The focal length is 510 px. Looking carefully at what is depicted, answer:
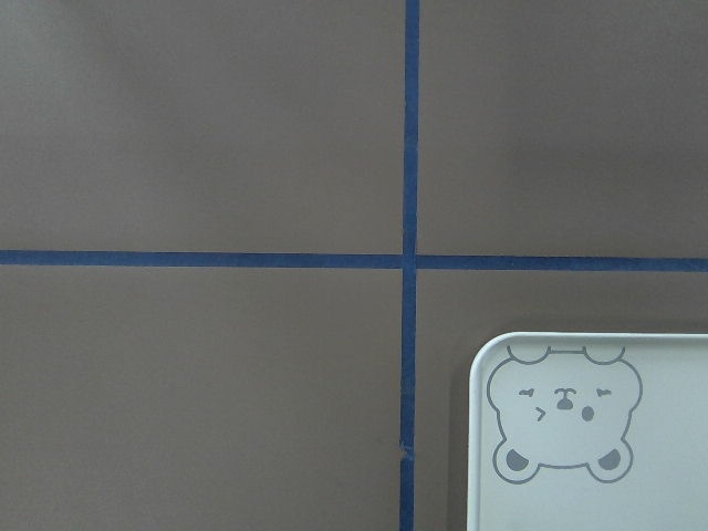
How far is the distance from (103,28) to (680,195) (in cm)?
42.5

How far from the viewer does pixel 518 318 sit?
0.37 metres

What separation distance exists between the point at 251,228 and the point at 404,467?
0.656ft

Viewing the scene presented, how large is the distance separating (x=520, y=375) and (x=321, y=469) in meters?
0.15

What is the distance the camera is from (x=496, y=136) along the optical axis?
1.197 ft

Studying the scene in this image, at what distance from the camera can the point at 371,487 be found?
364 mm

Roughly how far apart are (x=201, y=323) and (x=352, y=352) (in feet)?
0.35

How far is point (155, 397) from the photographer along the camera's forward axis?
35.8 cm

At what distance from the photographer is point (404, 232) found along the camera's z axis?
363mm

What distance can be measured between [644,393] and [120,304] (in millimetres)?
376

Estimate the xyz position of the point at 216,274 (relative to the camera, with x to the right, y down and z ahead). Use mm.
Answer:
(-96, 4, 359)

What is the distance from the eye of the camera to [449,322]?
1.197 ft

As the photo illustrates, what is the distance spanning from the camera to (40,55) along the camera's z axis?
353mm

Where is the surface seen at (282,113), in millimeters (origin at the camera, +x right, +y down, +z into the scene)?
(-50, -108, 359)

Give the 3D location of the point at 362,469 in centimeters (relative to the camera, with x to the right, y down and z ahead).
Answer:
(0.5, 14.2, 36.3)

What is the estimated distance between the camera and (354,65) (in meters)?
0.36

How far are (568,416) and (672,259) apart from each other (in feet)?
0.45

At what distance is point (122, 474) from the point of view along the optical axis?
357 millimetres
